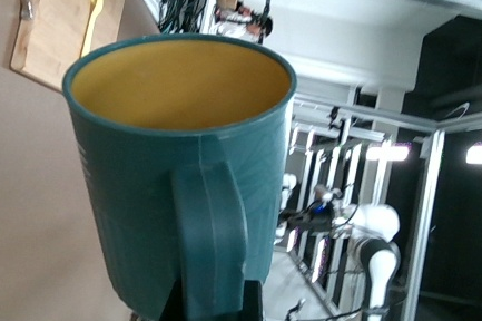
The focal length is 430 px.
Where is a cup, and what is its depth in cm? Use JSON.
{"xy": [180, 169], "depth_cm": 11.7}
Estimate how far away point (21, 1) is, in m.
0.52
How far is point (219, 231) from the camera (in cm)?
11.0
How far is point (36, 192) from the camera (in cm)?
65.9
